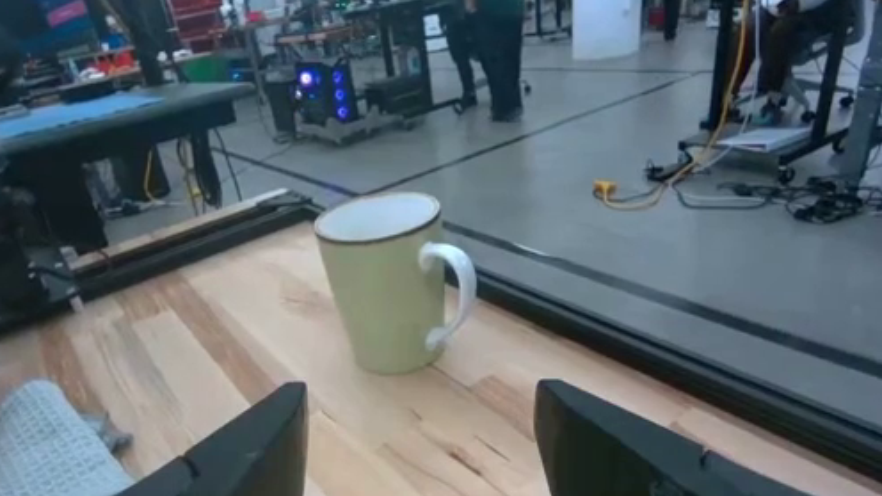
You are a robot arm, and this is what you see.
How far forward, along the gripper's axis, is the handle @ (438, 251) from the tips of the jaws?
[A] 230.0 cm
[B] 114.6 cm
[C] 28.4 cm
[D] 57.0 cm

[C] 28.4 cm

Work out how far left or right the handle @ (438, 251) is from the claw.
[A] left: 3.7 cm
[B] right: 3.7 cm

[B] right: 3.7 cm

How much further along its pointing direction must the tool tip go to reach the level of the cream mug?
[A] 7.8 cm
[B] 18.3 cm
[C] 11.9 cm
[D] 28.0 cm

[D] 28.0 cm

